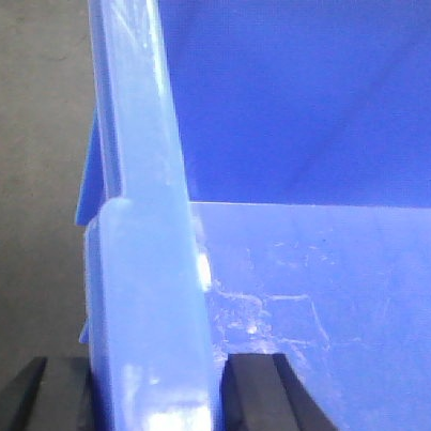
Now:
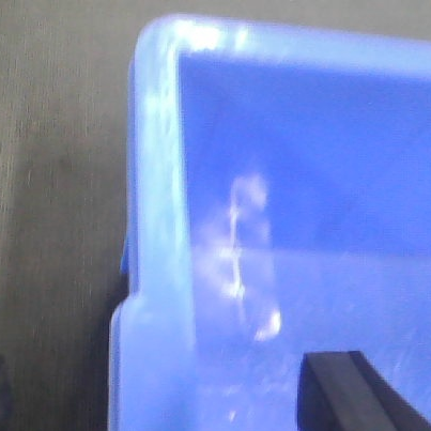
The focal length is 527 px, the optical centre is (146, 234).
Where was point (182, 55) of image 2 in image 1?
out of view
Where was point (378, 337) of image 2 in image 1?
[310, 210]
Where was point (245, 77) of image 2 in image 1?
out of view
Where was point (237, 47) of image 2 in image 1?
out of view
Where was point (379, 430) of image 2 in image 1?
on the gripper
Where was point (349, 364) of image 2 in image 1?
on the gripper
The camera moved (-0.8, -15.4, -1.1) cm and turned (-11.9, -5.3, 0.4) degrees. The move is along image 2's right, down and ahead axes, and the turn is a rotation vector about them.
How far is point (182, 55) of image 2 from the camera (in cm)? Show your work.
Same point in image 1: out of view, so can't triangulate
Depth by eye ≈ 19.5 cm
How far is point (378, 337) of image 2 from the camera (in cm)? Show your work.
Same point in image 1: (310, 210)
Lens distortion: small
With the camera's turn undone = (310, 210) rotated by (11.9, 5.3, -0.4) degrees = (371, 93)
Parallax in y = 93 − 337 = -244 px
Pixels from centre = 93 − 234 = -141 px
Depth = (focal length × move down − pixels from centre × move ahead) / parallax = (527 × (-15.4) − (-141) × (-1.1)) / (-244) = (-8115.8 − 155.1) / (-244) = -8270.9 / (-244) = 33.9 cm
